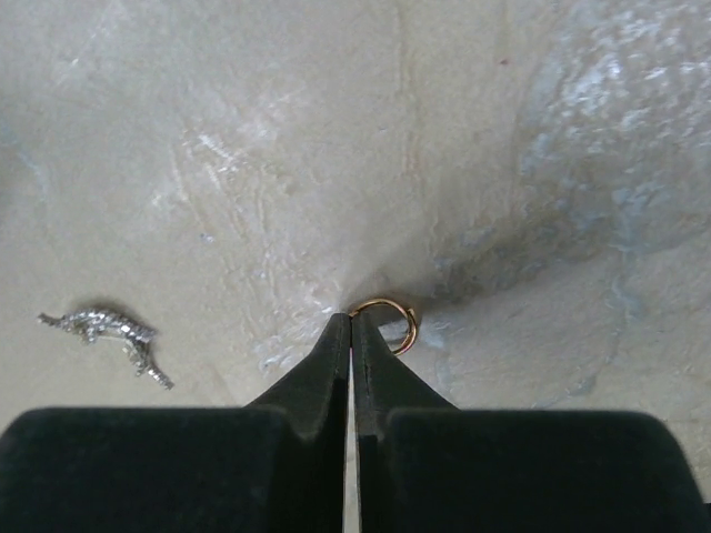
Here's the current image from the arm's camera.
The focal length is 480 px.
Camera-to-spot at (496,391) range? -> 15.8 centimeters
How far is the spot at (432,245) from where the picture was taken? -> 13.6 centimeters
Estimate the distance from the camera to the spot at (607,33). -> 10.3 centimeters
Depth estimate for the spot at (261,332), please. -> 16.3 centimeters
